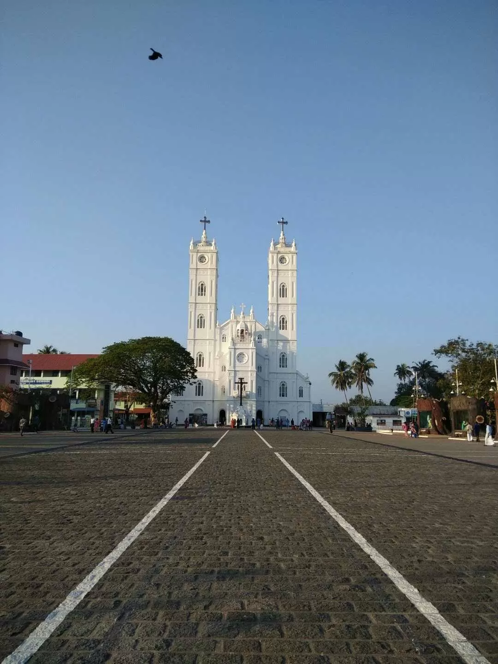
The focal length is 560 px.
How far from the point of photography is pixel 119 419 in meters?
60.0

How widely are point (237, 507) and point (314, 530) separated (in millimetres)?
2061

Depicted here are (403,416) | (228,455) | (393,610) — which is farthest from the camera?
(403,416)

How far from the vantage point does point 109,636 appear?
11.4 ft

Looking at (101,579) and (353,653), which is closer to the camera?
(353,653)

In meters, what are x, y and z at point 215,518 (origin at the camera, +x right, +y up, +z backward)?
(-0.46, -2.54, -7.57)

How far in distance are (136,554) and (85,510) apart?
288 centimetres

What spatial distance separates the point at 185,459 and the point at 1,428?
2949 cm

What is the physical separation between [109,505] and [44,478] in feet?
13.6

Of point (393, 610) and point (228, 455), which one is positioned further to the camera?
point (228, 455)

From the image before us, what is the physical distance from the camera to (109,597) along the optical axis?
4.20 m

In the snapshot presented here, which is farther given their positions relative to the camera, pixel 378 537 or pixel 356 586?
pixel 378 537

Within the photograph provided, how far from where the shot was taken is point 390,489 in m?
10.6

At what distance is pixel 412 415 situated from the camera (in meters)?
55.2

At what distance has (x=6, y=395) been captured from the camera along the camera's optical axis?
41000 mm

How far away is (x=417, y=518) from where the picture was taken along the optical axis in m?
7.55

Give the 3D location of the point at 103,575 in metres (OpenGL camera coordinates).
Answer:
(-1.25, -2.09, -4.78)

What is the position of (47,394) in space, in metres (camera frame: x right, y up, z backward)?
(-16.45, -5.13, -45.28)

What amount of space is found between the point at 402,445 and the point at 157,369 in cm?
3679

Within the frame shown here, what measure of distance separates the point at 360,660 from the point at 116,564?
2.71 metres

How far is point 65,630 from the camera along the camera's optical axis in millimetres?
3584

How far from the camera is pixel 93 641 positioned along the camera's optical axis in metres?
3.42

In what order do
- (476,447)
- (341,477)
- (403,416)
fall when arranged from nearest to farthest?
1. (341,477)
2. (476,447)
3. (403,416)
